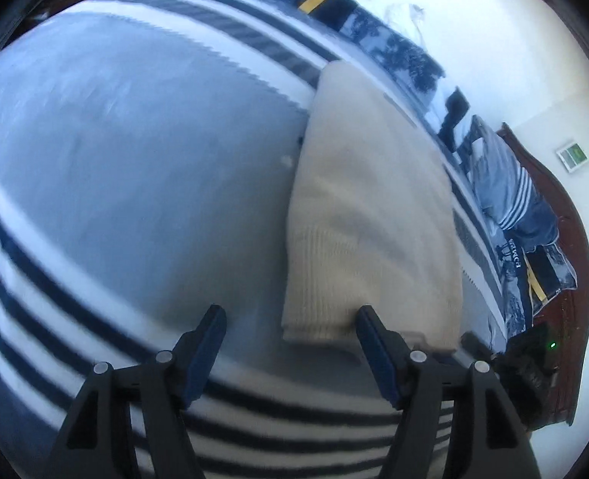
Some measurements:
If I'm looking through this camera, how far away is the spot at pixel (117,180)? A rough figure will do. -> ~10 cm
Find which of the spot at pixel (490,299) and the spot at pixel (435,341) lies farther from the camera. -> the spot at pixel (490,299)
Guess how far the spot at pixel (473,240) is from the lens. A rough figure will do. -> ~46 cm
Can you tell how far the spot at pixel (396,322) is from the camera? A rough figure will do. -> ~14 cm
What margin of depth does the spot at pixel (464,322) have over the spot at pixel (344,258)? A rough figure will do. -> ~16 cm
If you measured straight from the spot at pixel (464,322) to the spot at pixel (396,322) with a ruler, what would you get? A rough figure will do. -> ~27 cm
